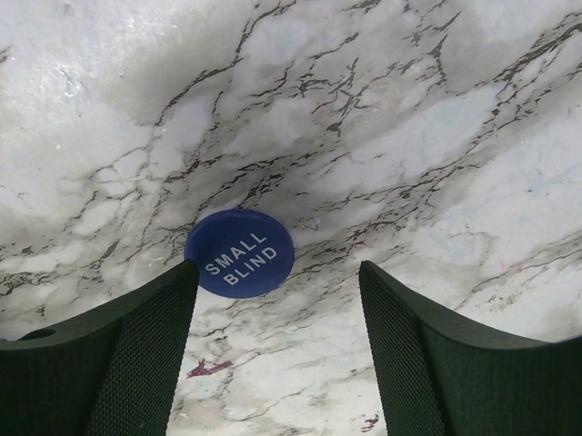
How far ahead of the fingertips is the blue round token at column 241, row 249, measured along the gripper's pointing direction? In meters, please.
0.008 m
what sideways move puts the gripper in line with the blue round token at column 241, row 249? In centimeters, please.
1.6 cm left
